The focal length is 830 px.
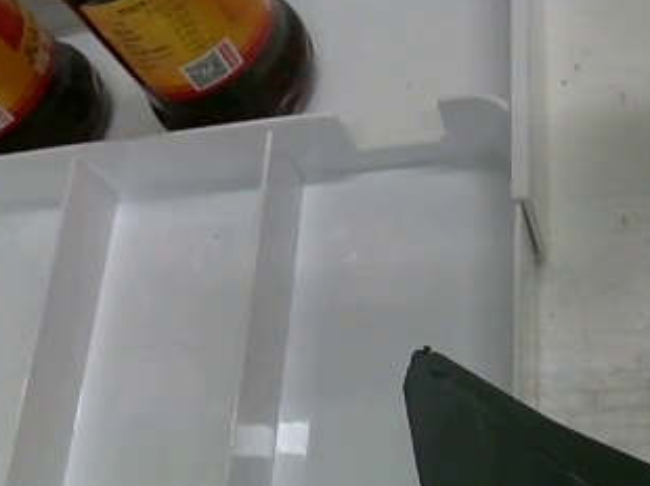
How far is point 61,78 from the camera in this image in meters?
0.32

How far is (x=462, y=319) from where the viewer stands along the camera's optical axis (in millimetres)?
263

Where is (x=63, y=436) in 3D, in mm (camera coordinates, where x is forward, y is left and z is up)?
(285, 94, -70)

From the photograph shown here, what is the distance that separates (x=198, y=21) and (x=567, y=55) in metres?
0.13

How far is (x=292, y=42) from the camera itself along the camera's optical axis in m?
0.30

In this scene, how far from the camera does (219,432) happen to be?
27.2 centimetres

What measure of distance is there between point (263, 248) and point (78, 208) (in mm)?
80

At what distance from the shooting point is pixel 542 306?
26.2 centimetres

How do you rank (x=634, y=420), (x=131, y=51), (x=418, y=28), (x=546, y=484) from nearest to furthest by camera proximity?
(x=546, y=484) < (x=634, y=420) < (x=131, y=51) < (x=418, y=28)

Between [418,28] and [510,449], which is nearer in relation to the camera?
[510,449]

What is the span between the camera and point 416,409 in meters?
0.15

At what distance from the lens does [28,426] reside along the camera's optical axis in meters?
0.27

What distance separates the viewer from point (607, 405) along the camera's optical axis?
0.24 meters

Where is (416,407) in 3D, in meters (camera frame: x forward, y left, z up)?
(0.149, -0.016, -0.029)

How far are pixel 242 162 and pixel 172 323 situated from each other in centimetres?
6.3

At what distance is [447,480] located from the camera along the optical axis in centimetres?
12.8

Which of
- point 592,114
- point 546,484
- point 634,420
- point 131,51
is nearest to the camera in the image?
point 546,484

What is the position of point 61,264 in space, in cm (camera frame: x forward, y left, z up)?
(29.4, 9.7, -0.8)

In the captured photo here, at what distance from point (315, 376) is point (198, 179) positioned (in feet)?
0.29

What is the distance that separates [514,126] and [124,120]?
0.572ft

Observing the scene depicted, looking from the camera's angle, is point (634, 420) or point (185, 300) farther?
point (185, 300)

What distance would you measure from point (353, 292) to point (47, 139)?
0.14 meters
